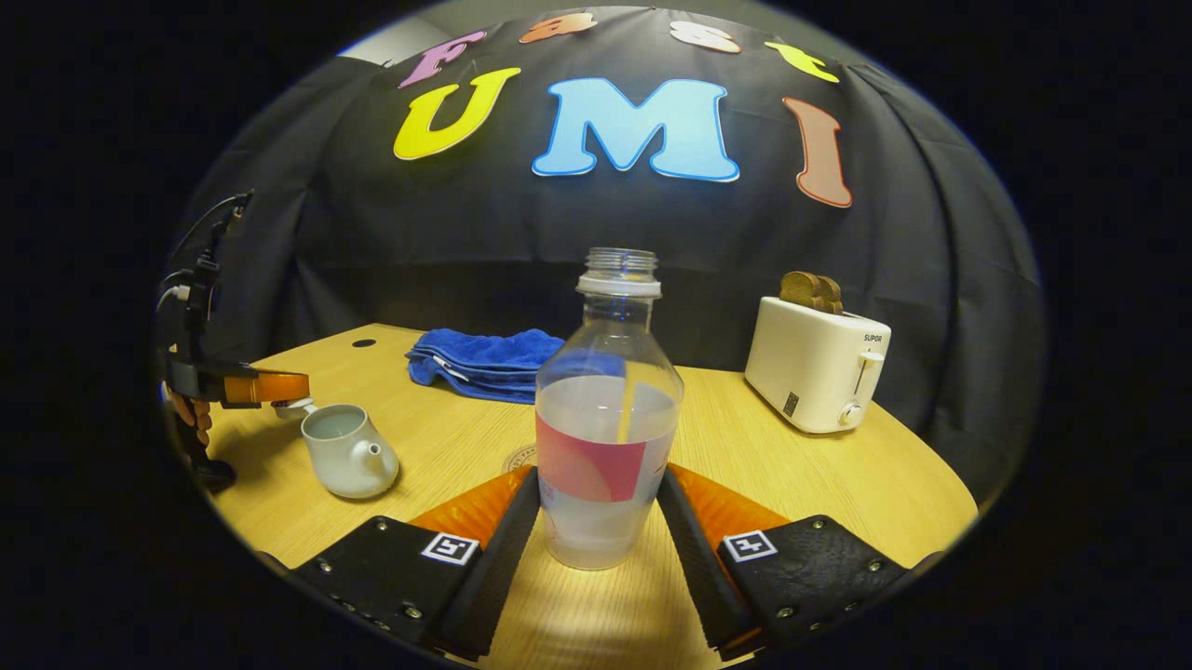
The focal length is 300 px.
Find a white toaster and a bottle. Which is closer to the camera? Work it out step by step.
White toaster: at (816, 363), depth ≈ 27.4 cm
Bottle: at (606, 418), depth ≈ 9.8 cm
Depths: 9.8 < 27.4
Answer: bottle
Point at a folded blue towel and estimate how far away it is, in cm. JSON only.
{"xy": [485, 361], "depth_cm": 37.2}
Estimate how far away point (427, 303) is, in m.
0.581
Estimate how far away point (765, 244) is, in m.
0.426
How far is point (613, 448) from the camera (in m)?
0.098
